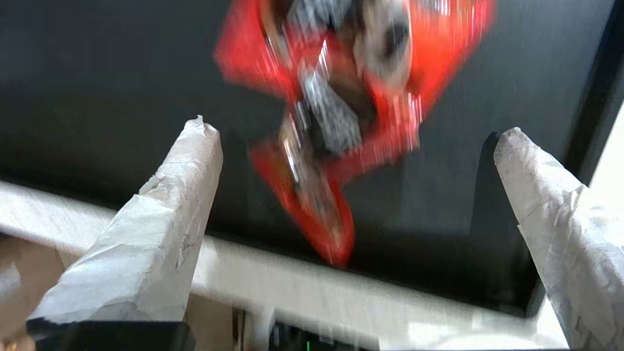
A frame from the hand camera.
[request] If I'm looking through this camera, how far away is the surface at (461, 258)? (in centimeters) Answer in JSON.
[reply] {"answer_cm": 15.3}
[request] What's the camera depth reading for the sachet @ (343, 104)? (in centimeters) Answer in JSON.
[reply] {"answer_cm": 11.5}
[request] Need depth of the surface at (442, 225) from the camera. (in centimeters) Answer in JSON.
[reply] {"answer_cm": 15.1}
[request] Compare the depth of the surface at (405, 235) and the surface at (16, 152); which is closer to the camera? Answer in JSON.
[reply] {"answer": "surface at (405, 235)"}
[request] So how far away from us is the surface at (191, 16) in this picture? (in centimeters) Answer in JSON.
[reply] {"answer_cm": 16.1}
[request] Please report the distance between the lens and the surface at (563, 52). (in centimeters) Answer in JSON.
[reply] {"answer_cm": 11.7}
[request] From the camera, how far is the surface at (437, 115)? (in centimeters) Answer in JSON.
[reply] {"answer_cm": 13.8}
